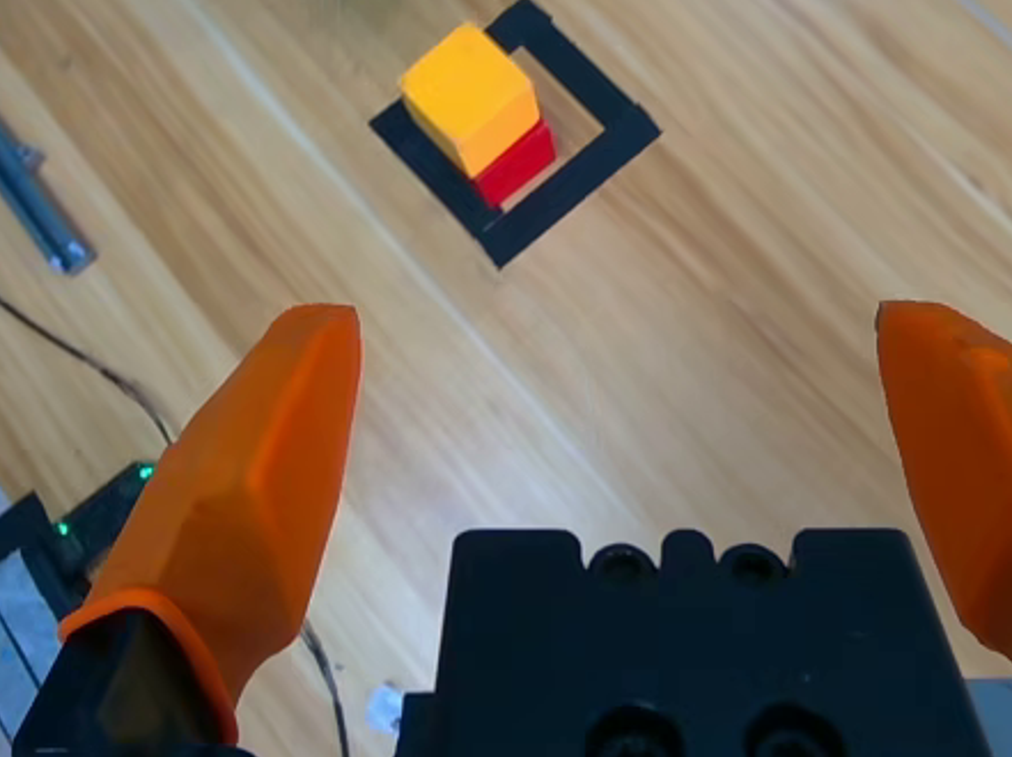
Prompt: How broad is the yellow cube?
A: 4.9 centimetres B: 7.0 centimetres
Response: A

